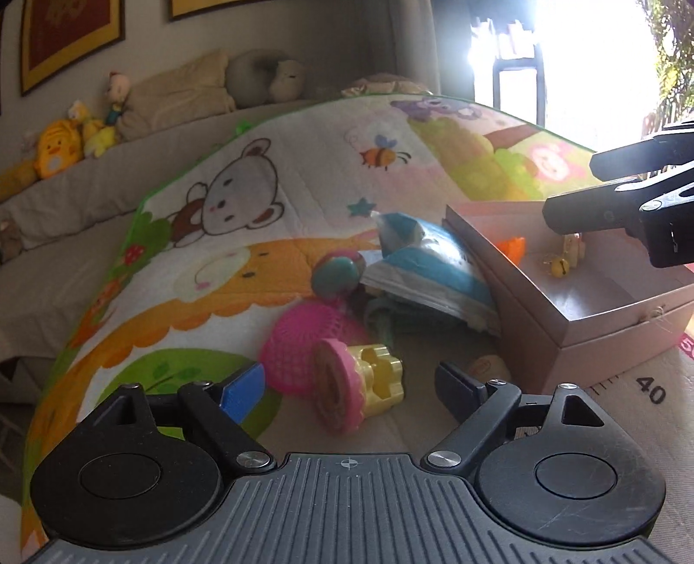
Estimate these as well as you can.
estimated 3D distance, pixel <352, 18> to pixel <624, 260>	1.380 m
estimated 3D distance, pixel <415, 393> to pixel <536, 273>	0.202 m
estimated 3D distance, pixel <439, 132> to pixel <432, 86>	0.404 m
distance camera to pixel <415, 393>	0.197 m
